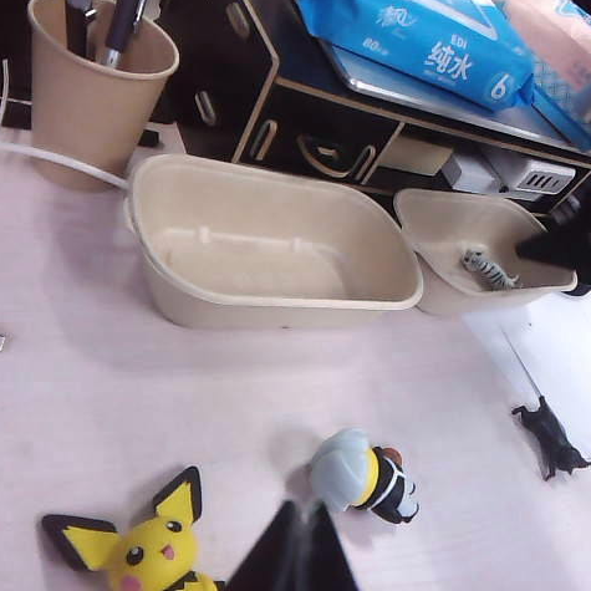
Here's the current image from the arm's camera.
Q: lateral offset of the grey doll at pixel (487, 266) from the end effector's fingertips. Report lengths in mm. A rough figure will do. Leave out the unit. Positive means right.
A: 117
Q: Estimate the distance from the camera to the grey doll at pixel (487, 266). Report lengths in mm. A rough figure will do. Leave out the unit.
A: 505
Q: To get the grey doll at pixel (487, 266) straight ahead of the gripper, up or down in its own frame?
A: down
